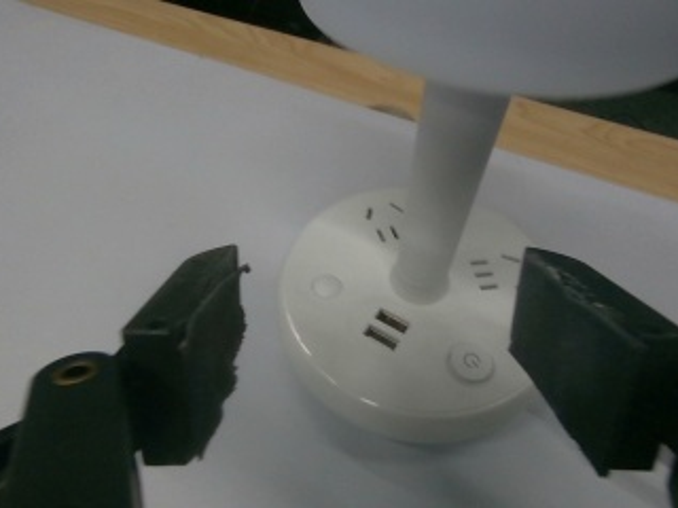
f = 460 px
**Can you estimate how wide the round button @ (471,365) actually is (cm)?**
1.5 centimetres

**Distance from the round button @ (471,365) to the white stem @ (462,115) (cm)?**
9.1 centimetres

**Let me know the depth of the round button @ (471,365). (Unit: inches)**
6.5 inches

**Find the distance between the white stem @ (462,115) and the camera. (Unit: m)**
0.120 metres

